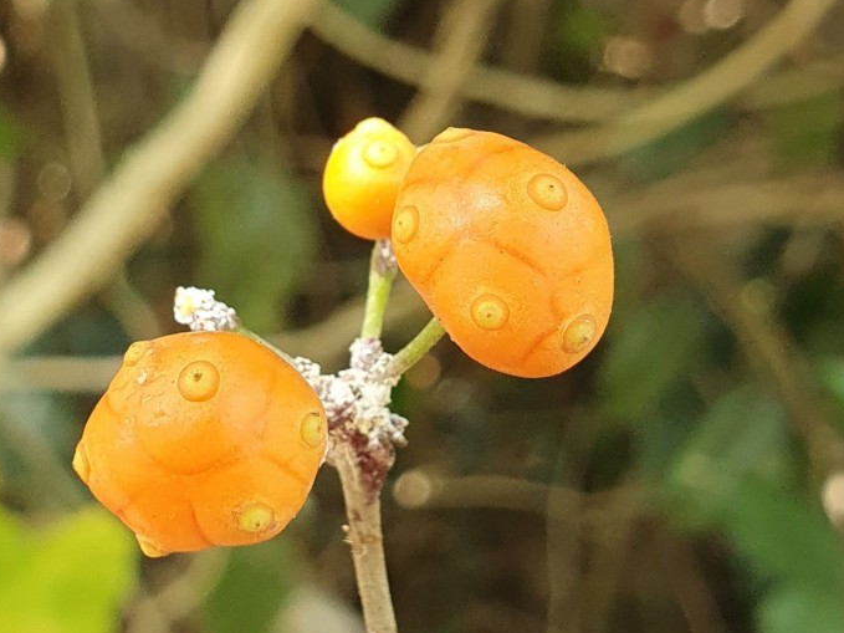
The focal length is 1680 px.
Operator: Estimate the distance from the camera to the spot at column 6, row 613.
Robot: approximately 0.173 meters
Operator: What distance separates the ripe orange fruit at column 203, row 443 from the camera?
Robot: approximately 0.068 meters
Operator: Report the depth value at the white fuzzy growth at column 359, row 396.
Robot: approximately 0.076 meters
Operator: What distance separates the green stem at column 378, row 287 from the camera?
Robot: approximately 0.081 meters
Operator: How far is the fruit cluster from me, looking through this camera?
Robot: approximately 0.069 meters
